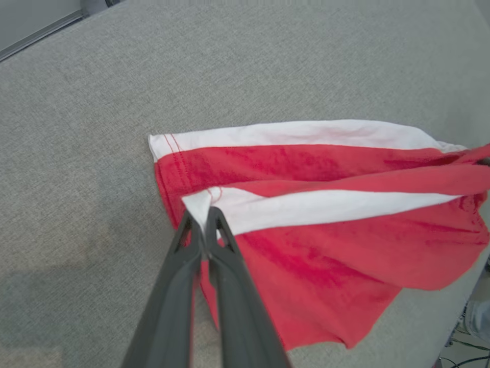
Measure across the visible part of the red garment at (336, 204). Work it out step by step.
Real span ≈ 18.2 cm
Edge pixels: (334, 121), (341, 342)
Span in pixels = sqrt((341 - 334)^2 + (342 - 121)^2) = 221 px
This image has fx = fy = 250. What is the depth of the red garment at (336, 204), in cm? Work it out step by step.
Depth = focal length * real span / span in pixels = 250 * 18.2 / 221 = 20.6 cm
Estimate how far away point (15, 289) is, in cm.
14.4
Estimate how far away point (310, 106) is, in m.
0.246
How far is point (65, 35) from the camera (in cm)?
18.0
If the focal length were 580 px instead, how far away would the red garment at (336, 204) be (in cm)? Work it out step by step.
Depth = focal length * real span / span in pixels = 580 * 18.2 / 221 = 47.8 cm
